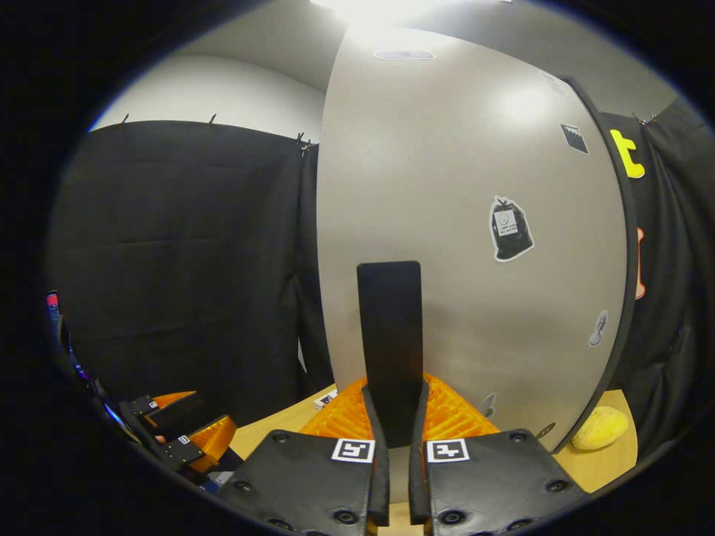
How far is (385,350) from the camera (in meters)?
0.11

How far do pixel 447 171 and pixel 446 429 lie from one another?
0.16 m

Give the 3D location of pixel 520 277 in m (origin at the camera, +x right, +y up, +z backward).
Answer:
(0.097, -0.006, -0.118)

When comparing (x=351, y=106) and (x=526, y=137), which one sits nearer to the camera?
(x=526, y=137)

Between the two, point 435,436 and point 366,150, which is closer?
point 435,436

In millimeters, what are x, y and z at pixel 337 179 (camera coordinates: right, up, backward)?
(-15, 68, -151)

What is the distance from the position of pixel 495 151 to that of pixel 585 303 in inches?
5.17

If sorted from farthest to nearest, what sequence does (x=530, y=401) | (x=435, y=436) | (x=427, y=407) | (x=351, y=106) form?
(x=351, y=106)
(x=530, y=401)
(x=427, y=407)
(x=435, y=436)

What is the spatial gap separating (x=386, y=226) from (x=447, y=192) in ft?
0.15

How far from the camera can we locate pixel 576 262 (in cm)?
10.4

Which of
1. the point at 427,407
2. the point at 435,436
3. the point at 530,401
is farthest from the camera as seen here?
the point at 530,401

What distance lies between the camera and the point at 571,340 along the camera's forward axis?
0.10 metres

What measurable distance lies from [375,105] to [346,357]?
0.21 m

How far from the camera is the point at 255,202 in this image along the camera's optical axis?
76.4 centimetres

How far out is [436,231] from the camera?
0.13m

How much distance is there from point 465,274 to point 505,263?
0.03 metres

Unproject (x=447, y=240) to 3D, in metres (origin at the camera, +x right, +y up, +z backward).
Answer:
(0.052, 0.018, -0.131)

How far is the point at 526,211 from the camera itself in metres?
0.12

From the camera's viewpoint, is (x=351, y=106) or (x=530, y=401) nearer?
(x=530, y=401)

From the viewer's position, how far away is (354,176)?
0.486 ft

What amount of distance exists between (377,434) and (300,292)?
841 mm

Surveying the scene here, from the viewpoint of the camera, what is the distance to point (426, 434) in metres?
0.07

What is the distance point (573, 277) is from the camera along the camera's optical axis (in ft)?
0.34
